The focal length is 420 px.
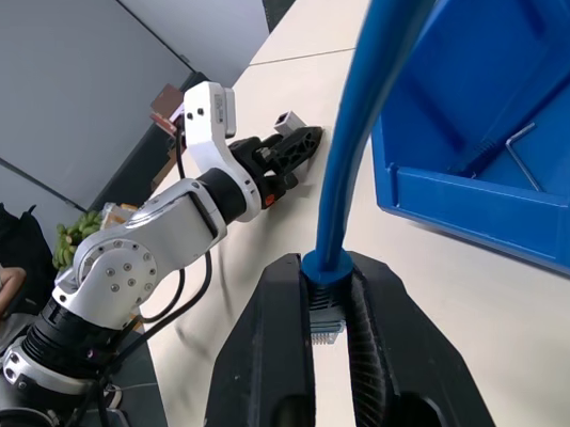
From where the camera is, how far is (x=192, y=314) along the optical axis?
1.303 ft

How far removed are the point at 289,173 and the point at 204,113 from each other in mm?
90

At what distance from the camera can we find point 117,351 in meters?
0.307

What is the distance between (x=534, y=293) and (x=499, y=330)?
23 millimetres

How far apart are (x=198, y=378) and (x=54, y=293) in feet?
0.422

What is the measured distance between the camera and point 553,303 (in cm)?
18.4

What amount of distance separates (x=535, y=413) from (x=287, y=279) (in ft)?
0.481

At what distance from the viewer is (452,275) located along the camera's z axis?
22.4 cm

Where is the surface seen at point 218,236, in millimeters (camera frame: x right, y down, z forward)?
(-52, 18, 330)

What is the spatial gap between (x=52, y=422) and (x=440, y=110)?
12.27 inches

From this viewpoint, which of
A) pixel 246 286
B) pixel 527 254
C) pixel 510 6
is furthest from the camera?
pixel 246 286

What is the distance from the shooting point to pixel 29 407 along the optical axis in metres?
0.265

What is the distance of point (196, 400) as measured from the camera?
0.321m

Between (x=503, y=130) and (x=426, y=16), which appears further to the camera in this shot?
(x=503, y=130)

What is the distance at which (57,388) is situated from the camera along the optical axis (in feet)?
0.908

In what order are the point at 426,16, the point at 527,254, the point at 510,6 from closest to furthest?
the point at 426,16, the point at 527,254, the point at 510,6

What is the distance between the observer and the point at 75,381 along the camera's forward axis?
11.14 inches

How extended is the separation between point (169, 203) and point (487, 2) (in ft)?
0.775

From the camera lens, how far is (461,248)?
0.230 meters

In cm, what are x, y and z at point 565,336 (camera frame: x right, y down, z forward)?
(11.6, 5.1, 17.4)

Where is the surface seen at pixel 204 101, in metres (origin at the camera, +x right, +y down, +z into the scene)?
(-0.063, -0.088, 0.335)

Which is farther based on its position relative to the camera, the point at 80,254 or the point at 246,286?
the point at 246,286
